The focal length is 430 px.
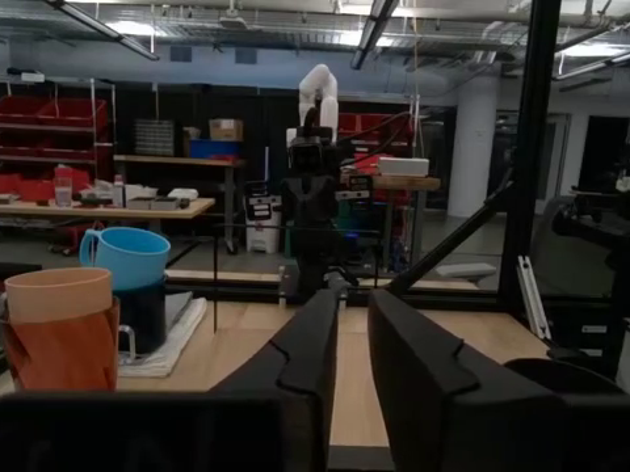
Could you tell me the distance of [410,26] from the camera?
4.79 metres

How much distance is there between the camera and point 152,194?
2.65 meters

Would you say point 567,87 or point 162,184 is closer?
point 162,184

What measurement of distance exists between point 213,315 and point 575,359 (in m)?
0.55

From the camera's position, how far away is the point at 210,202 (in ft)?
9.00

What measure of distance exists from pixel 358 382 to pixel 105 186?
8.365 ft

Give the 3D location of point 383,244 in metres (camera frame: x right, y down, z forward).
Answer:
(0.600, 0.075, 3.705)

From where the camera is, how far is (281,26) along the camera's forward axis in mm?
4670

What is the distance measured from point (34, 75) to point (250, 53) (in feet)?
7.61

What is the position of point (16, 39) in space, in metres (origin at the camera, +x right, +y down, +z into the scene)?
(-3.441, -2.261, 4.907)

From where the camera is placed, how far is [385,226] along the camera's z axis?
3.63m

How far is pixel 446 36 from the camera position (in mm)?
4795

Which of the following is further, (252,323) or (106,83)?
(106,83)

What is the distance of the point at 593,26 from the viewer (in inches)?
177.78

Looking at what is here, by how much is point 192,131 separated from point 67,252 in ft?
5.88

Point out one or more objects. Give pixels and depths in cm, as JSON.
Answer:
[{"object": "dark navy mug", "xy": [148, 321], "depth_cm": 53.6}]

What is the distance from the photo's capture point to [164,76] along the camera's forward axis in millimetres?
5028

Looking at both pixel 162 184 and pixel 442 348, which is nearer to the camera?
pixel 442 348
